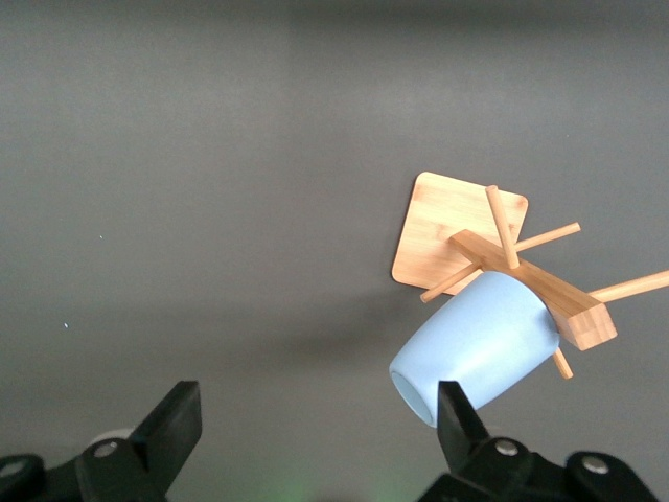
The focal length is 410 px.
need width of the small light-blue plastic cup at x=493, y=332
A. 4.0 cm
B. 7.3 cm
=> B. 7.3 cm
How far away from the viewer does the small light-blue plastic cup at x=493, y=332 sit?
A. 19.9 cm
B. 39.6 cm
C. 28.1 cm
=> C. 28.1 cm
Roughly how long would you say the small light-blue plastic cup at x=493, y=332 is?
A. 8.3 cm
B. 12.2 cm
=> B. 12.2 cm
